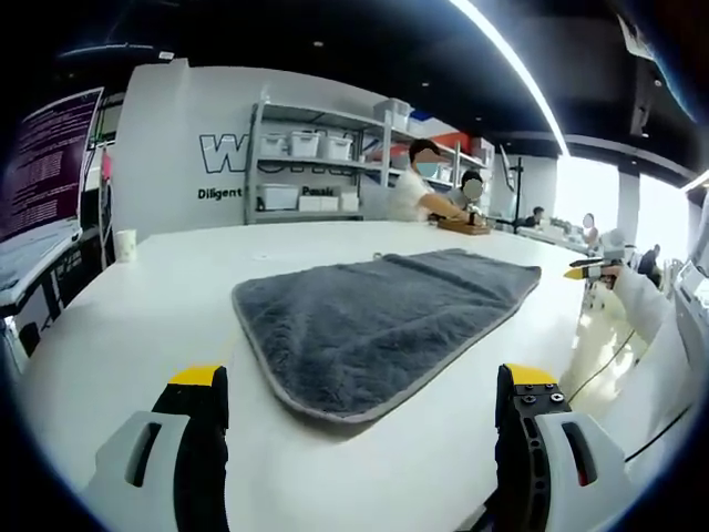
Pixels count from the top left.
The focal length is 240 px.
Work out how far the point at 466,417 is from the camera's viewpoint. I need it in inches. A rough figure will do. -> 6 inches
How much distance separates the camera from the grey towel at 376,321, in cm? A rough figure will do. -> 29 centimeters
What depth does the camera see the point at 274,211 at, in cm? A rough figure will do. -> 223 centimeters
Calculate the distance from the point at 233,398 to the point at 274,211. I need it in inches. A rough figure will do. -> 91 inches
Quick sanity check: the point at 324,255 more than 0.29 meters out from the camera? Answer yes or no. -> yes
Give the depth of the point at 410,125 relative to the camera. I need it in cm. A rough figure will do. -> 282 centimeters
